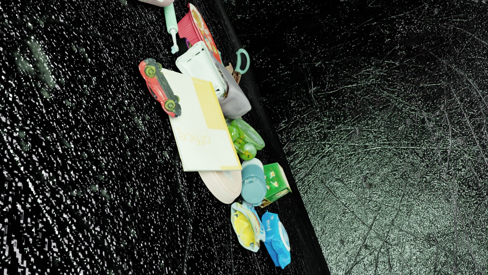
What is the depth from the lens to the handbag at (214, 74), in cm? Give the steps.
Edge pixels: (187, 50), (243, 115)
Actual size parallel to the image plane ~ 20.9 cm
Size in the image = sqrt((243 - 187)**2 + (115 - 50)**2) = 86 px
Focal length ~ 350 px
Distance from the camera = focal length * actual size / size in the image = 350 * 20.9 / 86 = 85.1 cm
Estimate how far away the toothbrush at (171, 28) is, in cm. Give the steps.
Edge pixels: (168, 5), (176, 52)
Actual size parallel to the image plane ~ 11.6 cm
Size in the image = sqrt((176 - 168)**2 + (52 - 5)**2) = 48 px
Distance from the camera = focal length * actual size / size in the image = 350 * 11.6 / 48 = 84.6 cm
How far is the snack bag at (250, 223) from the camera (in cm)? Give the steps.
Edge pixels: (235, 202), (256, 252)
Actual size parallel to the image plane ~ 12.2 cm
Size in the image = sqrt((256 - 235)**2 + (252 - 202)**2) = 54 px
Distance from the camera = focal length * actual size / size in the image = 350 * 12.2 / 54 = 79.1 cm
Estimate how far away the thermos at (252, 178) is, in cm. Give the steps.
Edge pixels: (255, 158), (254, 205)
Actual size parallel to the image plane ~ 12.0 cm
Size in the image = sqrt((255 - 254)**2 + (205 - 158)**2) = 47 px
Distance from the camera = focal length * actual size / size in the image = 350 * 12.0 / 47 = 89.4 cm
